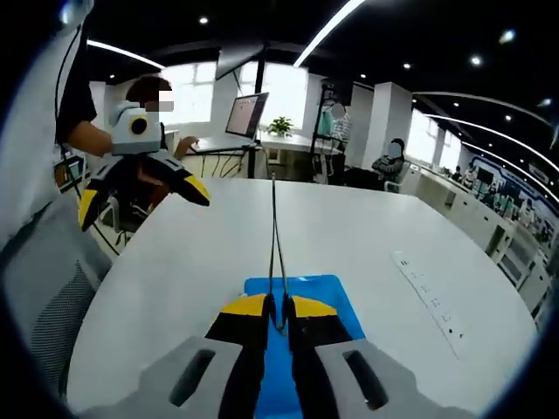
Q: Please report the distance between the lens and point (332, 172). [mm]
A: 2326 mm
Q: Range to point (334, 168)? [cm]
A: 234 cm
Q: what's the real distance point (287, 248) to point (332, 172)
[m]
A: 2.17 m
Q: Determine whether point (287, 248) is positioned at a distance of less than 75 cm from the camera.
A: Yes
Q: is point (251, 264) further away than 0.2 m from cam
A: Yes
